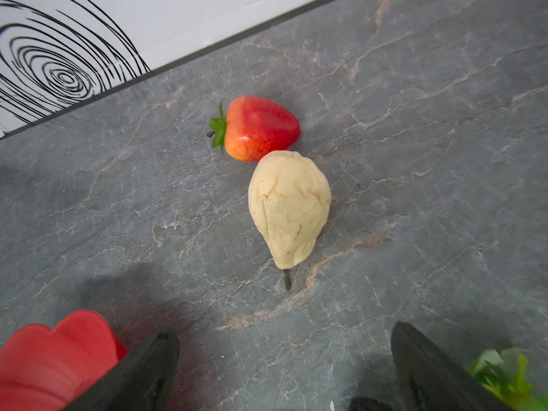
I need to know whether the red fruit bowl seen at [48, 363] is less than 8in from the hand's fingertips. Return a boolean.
False
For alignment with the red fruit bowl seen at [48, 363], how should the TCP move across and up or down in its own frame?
Left by 9.0in, then down by 5.7in
